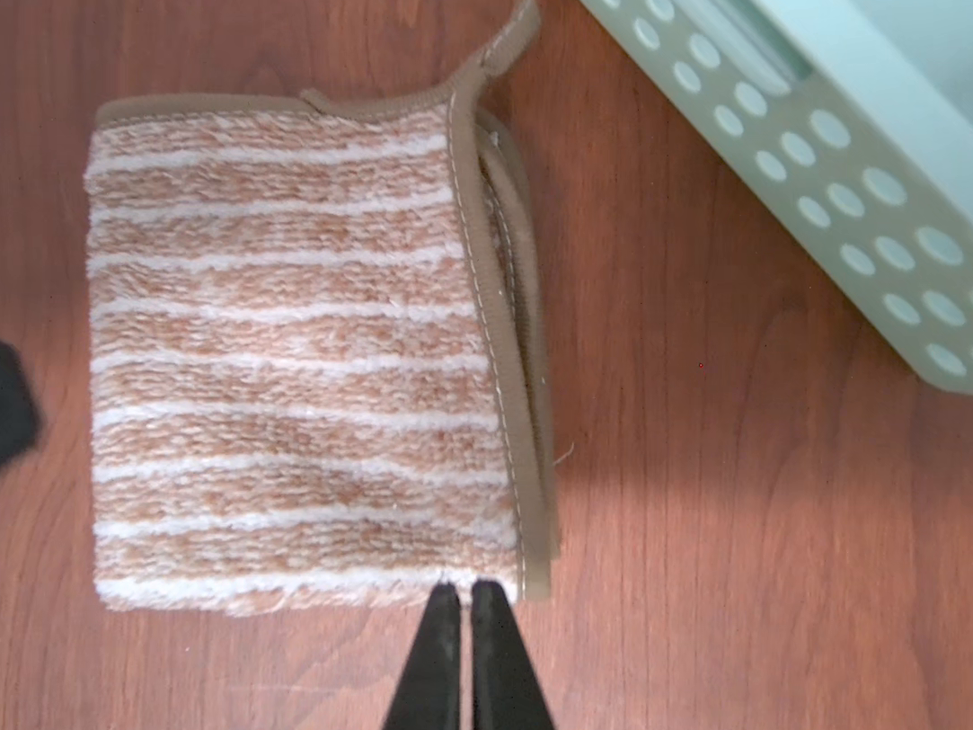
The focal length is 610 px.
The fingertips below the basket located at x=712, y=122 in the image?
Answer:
Yes.
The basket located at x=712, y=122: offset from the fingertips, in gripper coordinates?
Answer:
0.058 m to the right, then 0.053 m up, then 0.093 m forward.
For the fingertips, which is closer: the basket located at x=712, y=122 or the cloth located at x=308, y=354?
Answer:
The cloth.
